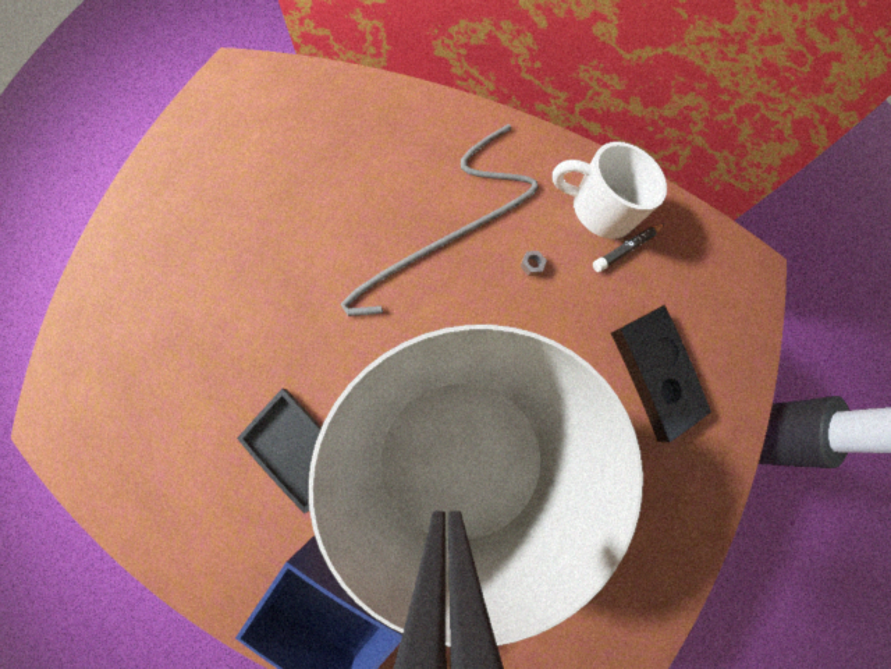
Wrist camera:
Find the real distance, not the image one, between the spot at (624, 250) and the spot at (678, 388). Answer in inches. 5.4
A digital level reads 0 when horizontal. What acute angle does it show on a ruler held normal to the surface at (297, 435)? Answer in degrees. 90
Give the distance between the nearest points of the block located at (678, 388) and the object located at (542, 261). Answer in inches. 3.2
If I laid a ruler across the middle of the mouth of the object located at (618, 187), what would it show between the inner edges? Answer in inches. 2.5
